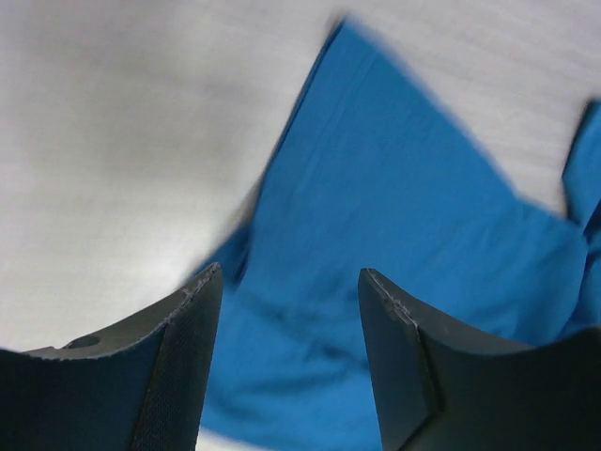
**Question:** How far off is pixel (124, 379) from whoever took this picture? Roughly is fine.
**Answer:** 6cm

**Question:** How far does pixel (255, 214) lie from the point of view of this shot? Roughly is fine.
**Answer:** 22cm

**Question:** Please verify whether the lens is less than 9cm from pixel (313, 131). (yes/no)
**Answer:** no

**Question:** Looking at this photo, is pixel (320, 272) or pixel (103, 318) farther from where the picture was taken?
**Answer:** pixel (320, 272)

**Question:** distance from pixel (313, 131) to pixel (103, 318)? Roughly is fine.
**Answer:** 16cm

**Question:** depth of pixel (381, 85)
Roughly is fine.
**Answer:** 21cm

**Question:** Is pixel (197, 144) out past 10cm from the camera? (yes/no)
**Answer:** yes

